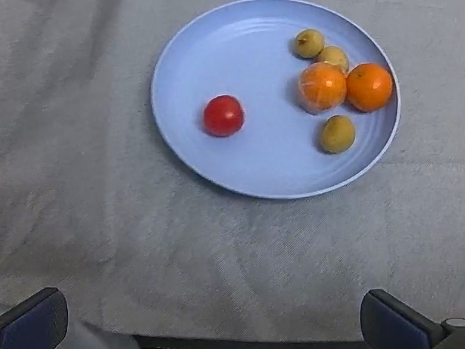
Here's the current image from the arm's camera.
1. Which is the wider of the two in real life, the light blue plate at column 193, row 155 or the red tomato at column 223, row 115?
The light blue plate.
2. the spot where the red tomato at column 223, row 115 is: what camera-relative move (left/right, up/down, forward/back) gets the light blue plate at column 193, row 155 there?
Right: 22 millimeters, up: 29 millimeters, back: 0 millimeters.
